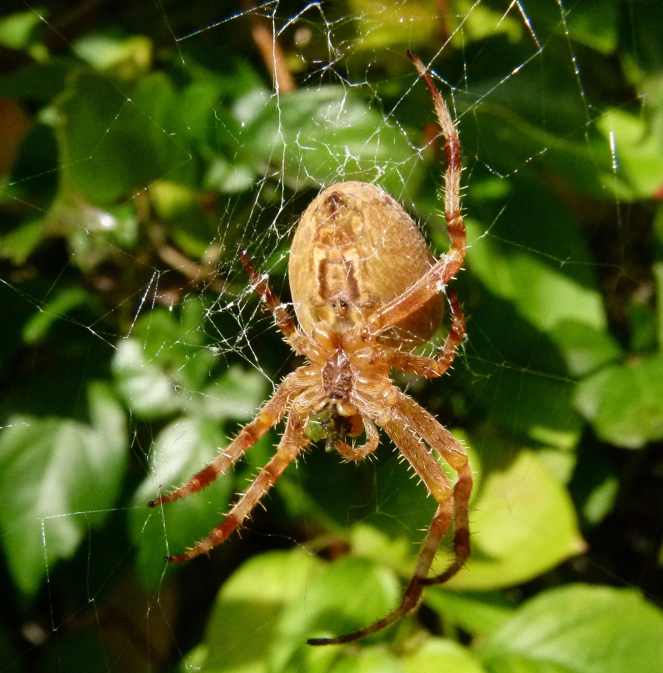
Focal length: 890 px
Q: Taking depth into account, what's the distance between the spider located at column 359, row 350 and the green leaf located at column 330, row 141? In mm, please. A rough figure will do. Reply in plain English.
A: The Euclidean distance from the spider located at column 359, row 350 to the green leaf located at column 330, row 141 measures 17 mm.
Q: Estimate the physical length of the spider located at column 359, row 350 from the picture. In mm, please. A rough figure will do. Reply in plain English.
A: End to end, the spider located at column 359, row 350 spans about 45 mm.
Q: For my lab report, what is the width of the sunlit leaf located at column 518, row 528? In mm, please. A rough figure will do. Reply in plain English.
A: From the image, the width of the sunlit leaf located at column 518, row 528 is estimated at 11 mm.
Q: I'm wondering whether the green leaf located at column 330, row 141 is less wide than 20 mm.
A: yep
